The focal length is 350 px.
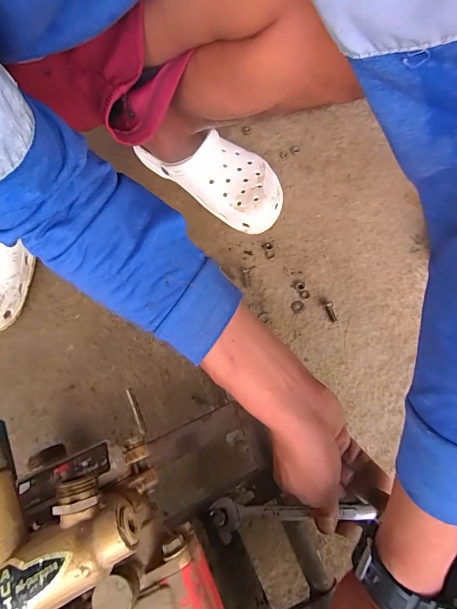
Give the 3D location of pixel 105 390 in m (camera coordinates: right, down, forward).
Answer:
(-0.164, 0.112, 0.494)

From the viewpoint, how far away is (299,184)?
0.56m

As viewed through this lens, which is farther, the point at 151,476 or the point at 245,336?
the point at 245,336

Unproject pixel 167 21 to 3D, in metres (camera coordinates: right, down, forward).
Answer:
(-0.042, -0.195, 0.228)

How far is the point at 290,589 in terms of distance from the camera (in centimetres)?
42.5

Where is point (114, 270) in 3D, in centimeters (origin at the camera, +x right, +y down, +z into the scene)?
(-8.9, -2.7, 27.9)

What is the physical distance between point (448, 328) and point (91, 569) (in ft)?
0.70

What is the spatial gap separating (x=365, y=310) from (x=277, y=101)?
0.34 m

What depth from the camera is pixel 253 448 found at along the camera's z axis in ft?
1.28

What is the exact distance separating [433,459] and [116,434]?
385 mm

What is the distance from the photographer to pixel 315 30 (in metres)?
0.17

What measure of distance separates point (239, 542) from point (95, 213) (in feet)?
1.10

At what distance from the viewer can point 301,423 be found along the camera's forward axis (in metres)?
0.29

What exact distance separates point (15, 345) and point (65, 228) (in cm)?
33.4

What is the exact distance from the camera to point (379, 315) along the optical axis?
0.49 m

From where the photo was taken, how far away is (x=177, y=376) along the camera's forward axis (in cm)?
49.2

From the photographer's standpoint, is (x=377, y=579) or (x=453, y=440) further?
(x=377, y=579)

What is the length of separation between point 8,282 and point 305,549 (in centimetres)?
48.9

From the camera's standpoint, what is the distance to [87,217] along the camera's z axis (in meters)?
0.27

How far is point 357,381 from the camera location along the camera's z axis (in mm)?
472

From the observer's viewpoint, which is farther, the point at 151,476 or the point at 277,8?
the point at 151,476

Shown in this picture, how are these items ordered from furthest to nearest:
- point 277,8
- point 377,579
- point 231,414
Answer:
point 231,414, point 377,579, point 277,8

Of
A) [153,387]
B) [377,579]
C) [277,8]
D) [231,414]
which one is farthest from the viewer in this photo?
[153,387]
